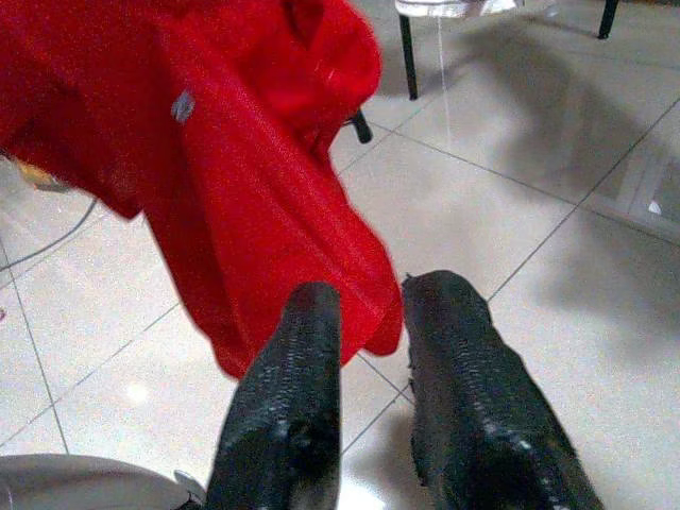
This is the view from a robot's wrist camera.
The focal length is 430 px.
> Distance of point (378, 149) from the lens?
118.5 cm.
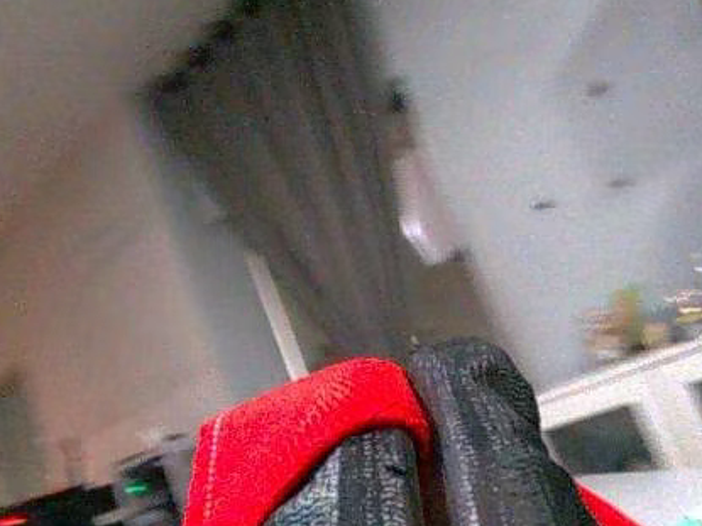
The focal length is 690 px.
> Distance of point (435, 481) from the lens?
6.8 cm.
